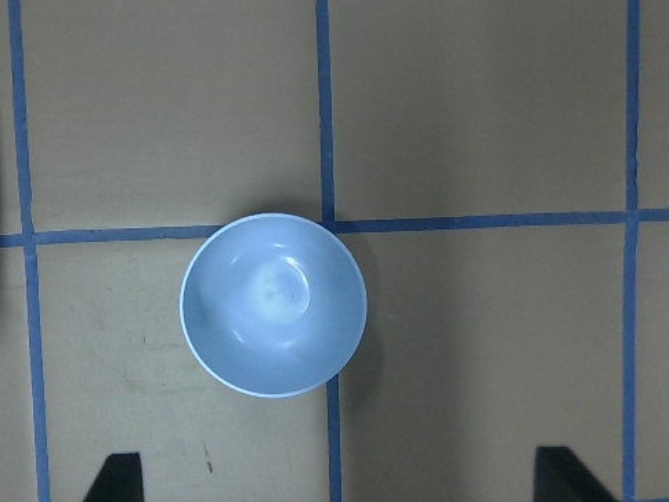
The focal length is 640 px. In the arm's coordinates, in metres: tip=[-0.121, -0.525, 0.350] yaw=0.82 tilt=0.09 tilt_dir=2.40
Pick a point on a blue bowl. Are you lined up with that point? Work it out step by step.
Blue bowl: pixel (272, 299)
Going straight down, the gripper lands at: (304, 294)
Gap right in the image ≈ -0.025 m
Gap up in the image ≈ -0.004 m
Image right, in the arm's axes = (cos(yaw), sin(yaw)) = (cos(0.82), sin(0.82)) = (0.682, 0.731)
Image up, in the arm's axes = (-sin(yaw), cos(yaw)) = (-0.731, 0.682)
Move = gap right × image right + gap up × image up = -0.025 × (0.682, 0.731) + (-0.004) × (-0.731, 0.682) = (-0.014, -0.021) m
New position = tip + move = (-0.121, -0.525) + (-0.014, -0.021) = (-0.135, -0.546) m
Length of the move = √((-0.014)² + (-0.021)²) = 0.025 m
Lined up (within 0.02 m)? 0.025 ≥ 0.02, so no
